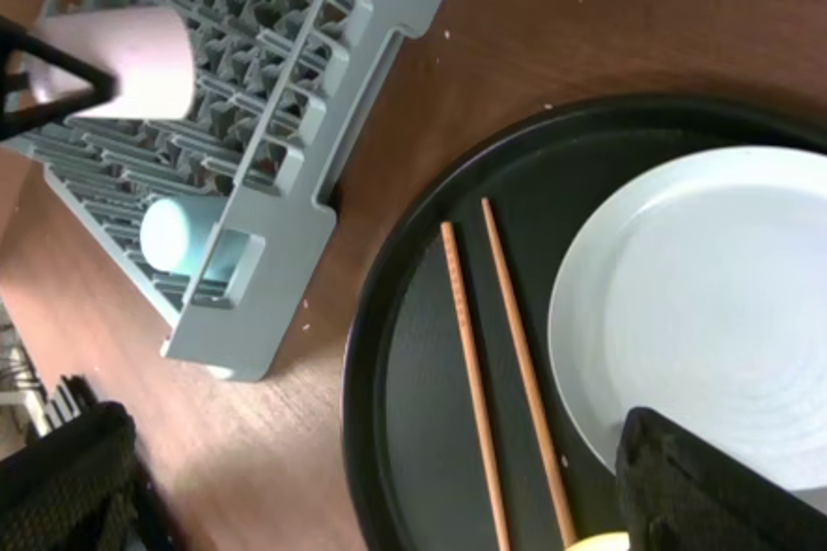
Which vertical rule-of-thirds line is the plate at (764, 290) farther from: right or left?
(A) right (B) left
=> B
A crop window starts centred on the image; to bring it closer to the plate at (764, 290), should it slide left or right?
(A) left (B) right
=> B
